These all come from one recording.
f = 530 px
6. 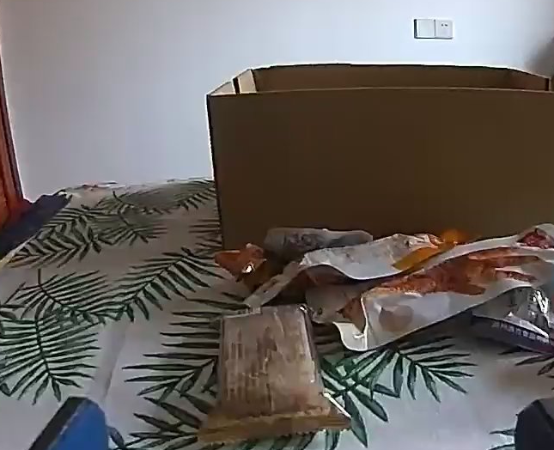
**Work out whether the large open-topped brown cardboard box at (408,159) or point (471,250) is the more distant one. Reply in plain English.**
The large open-topped brown cardboard box at (408,159) is deeper.

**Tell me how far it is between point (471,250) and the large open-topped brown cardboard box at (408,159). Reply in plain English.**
Roughly 88 mm.

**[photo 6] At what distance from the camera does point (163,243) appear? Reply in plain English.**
Roughly 434 mm from the viewpoint.

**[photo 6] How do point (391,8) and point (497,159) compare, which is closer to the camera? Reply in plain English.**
Point (497,159), it seems.

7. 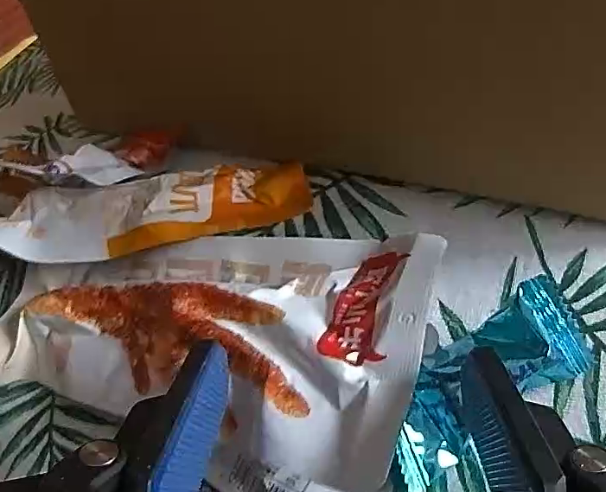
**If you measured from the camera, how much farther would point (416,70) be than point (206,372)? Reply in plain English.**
Approximately 58 mm.

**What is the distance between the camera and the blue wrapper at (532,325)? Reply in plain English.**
The depth is 130 mm.

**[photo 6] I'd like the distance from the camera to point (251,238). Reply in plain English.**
398 mm or so.

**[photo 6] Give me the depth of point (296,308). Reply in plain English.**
279 mm.

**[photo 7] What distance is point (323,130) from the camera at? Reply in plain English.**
It's roughly 205 mm from the lens.

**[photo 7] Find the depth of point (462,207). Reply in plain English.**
Approximately 197 mm.

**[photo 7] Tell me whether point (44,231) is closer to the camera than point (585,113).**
No.

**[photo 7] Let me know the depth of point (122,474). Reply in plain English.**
About 74 mm from the camera.

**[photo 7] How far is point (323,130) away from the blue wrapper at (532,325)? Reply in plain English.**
113 mm

